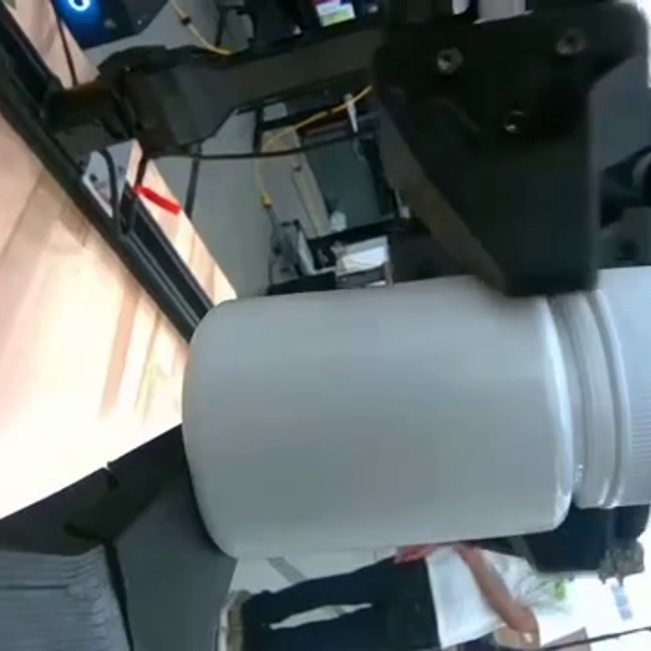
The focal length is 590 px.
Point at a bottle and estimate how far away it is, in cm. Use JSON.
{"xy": [415, 409], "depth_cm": 7.4}
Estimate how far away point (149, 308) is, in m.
0.643
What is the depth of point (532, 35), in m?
0.120
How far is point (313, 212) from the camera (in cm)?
497.9
